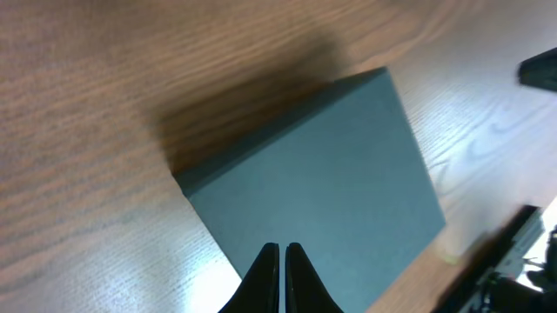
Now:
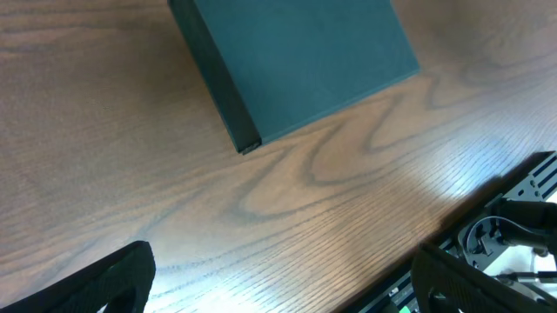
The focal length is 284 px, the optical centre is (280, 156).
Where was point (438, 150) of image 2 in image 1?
[442, 236]
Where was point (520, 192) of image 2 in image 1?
[508, 262]
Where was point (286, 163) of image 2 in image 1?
hidden
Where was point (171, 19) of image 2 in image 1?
[179, 190]
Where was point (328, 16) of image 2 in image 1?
[365, 209]
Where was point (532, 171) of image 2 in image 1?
[517, 234]
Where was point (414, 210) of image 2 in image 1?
[418, 298]
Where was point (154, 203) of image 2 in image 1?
out of view
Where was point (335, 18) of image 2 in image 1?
[372, 208]
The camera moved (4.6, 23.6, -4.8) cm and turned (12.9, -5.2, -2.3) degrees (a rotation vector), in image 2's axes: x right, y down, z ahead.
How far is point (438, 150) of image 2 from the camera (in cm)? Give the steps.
Same point in image 1: (442, 236)
Lens distortion: small
Corrected for the turn = (442, 236) rotated by (-12.9, 5.2, 2.3) degrees = (492, 327)
Parallax in y = 327 − 150 = 177 px
Pixels from centre = 327 − 156 = 171 px
Depth = (focal length × move down − pixels from centre × move ahead) / parallax = (284 × 23.6 − 171 × (-4.8)) / 177 = (6702.4 − (-820.8)) / 177 = 7523.2 / 177 = 42.5 cm
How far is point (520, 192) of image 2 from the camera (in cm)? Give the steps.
Same point in image 1: (508, 262)
Lens distortion: small
Corrected for the turn = (508, 262) rotated by (-12.9, 5.2, 2.3) degrees = (583, 370)
Parallax in y = 370 − 192 = 178 px
Pixels from centre = 370 − 156 = 214 px
Depth = (focal length × move down − pixels from centre × move ahead) / parallax = (284 × 23.6 − 214 × (-4.8)) / 178 = (6702.4 − (-1027.2)) / 178 = 7729.6 / 178 = 43.4 cm
